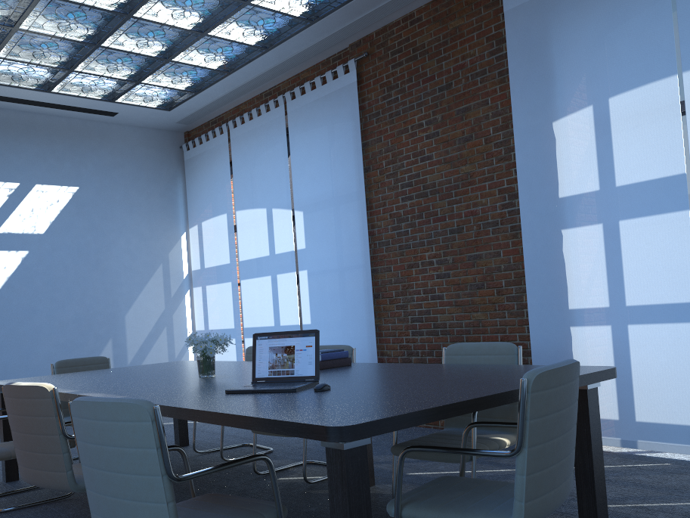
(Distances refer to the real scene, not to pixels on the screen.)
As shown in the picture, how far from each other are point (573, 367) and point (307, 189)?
543 centimetres

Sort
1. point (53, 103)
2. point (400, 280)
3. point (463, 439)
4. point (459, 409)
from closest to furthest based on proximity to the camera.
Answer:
point (459, 409), point (463, 439), point (400, 280), point (53, 103)

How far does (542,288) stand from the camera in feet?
17.7

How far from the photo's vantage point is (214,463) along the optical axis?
5.43 metres

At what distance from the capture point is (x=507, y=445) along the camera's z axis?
147 inches

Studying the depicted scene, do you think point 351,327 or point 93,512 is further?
point 351,327

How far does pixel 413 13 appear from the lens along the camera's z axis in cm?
655

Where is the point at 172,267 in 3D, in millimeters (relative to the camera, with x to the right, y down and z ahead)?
(-2485, 121, 9629)

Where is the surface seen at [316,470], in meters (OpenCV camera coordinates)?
(-0.22, 1.59, 4.95)

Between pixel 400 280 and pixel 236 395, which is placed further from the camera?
pixel 400 280

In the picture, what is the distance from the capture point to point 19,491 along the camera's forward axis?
16.0 ft

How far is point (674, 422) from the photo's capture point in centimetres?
460

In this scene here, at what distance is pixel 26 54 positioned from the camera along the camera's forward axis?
6.86 meters

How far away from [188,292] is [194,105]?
2670mm

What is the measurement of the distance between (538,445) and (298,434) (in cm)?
85

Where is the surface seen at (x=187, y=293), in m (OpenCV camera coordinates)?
(-2.30, 0.50, 9.74)

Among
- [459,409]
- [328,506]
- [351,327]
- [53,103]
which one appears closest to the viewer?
[459,409]

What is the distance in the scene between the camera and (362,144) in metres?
7.09

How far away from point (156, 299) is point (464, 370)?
6.72 meters

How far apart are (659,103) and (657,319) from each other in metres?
1.49

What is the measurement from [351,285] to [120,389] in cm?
351

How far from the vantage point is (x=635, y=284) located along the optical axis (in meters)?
4.82
